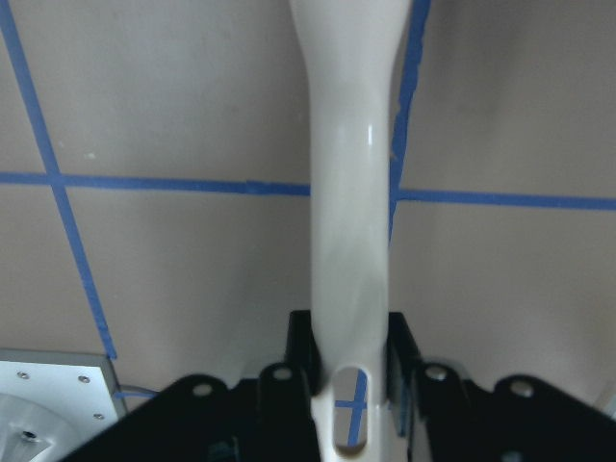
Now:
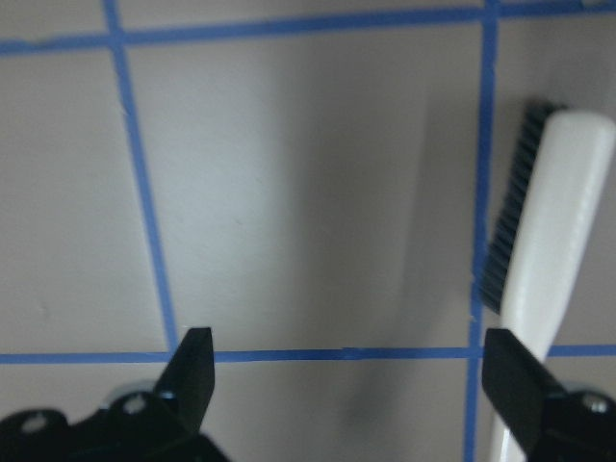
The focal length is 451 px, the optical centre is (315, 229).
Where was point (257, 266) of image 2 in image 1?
[139, 72]
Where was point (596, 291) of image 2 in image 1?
[535, 131]
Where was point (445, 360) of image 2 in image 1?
hidden
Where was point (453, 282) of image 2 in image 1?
hidden
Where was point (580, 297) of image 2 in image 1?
[517, 138]
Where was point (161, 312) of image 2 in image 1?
[31, 125]
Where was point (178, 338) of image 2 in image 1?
[56, 158]
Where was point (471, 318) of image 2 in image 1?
[391, 154]
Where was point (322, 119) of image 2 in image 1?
out of view
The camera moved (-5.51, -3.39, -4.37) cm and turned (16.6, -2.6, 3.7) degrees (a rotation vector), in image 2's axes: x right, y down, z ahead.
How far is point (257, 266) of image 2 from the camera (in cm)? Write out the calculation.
In image 1: (139, 72)
Lens distortion: small
Corrected for the turn = (139, 72) rotated by (-16.6, 2.6, -3.7) degrees = (166, 220)
Shift in x = 166 - 257 = -91 px
Pixels from centre = 166 - 315 = -149 px
Depth = (focal length · move right - pixels from centre · move ahead) / shift = (451 · (-5.51) - (-149) · (-4.37)) / (-91) = (-2485.01 - 651.13) / (-91) = -3136.14 / (-91) = 34.5 cm
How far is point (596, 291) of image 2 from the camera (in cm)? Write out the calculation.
In image 1: (535, 131)
Lens distortion: small
Corrected for the turn = (535, 131) rotated by (-16.6, 2.6, -3.7) degrees = (553, 248)
Shift in x = 553 - 596 = -43 px
Pixels from centre = 553 - 315 = 238 px
Depth = (focal length · move right - pixels from centre · move ahead) / shift = (451 · (-5.51) - 238 · (-4.37)) / (-43) = (-2485.01 - (-1040.06)) / (-43) = -1444.95 / (-43) = 33.6 cm
